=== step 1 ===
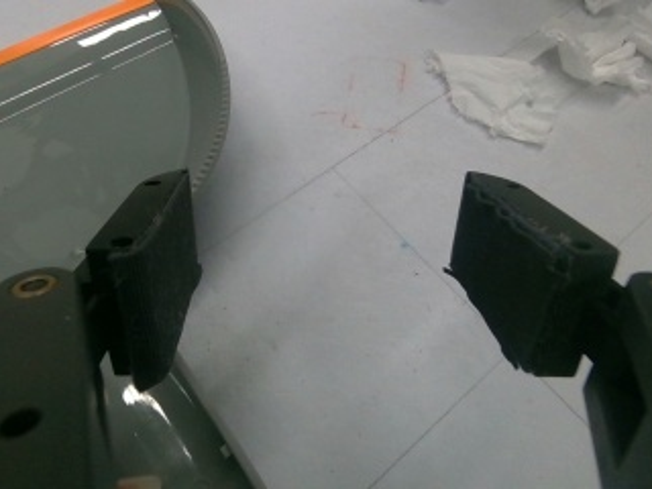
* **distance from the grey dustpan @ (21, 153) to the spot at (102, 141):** 33mm
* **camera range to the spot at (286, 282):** 156mm
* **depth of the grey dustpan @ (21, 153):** 172mm
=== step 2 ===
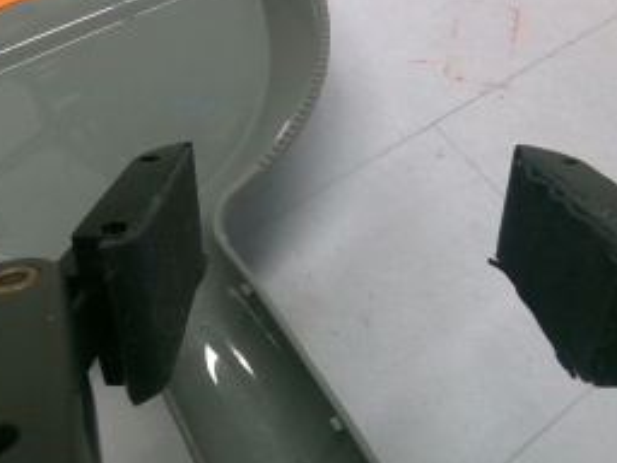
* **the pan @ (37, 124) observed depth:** 181mm
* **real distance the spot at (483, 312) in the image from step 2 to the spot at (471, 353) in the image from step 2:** 13mm
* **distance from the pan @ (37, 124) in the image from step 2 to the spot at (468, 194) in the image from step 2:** 148mm
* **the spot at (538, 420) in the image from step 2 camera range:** 137mm
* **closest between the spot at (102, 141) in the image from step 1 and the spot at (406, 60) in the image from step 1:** The spot at (102, 141) in the image from step 1
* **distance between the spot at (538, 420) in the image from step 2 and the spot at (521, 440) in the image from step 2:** 7mm
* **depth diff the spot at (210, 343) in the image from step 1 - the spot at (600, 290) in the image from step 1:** 68mm
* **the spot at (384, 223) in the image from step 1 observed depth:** 169mm
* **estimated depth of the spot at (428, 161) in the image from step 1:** 183mm
